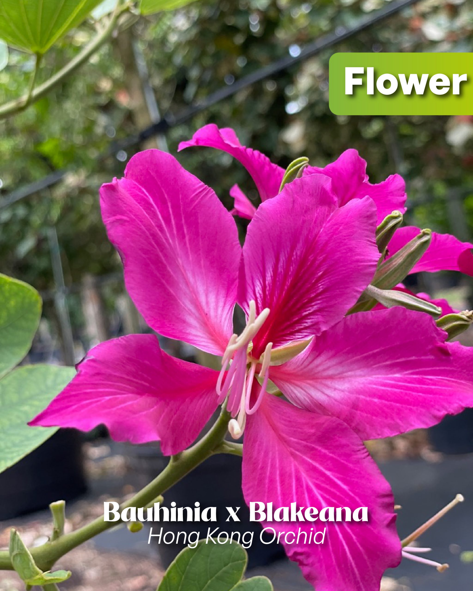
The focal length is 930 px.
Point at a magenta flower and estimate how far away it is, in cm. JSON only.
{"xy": [272, 173], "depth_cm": 33.8}
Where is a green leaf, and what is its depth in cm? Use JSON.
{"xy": [30, 565], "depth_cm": 29.6}
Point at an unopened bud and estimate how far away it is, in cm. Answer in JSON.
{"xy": [402, 300], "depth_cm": 29.0}
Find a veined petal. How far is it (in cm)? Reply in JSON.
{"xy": [175, 249], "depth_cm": 29.5}
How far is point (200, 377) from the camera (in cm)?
29.7
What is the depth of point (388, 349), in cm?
28.3
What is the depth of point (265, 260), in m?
0.301
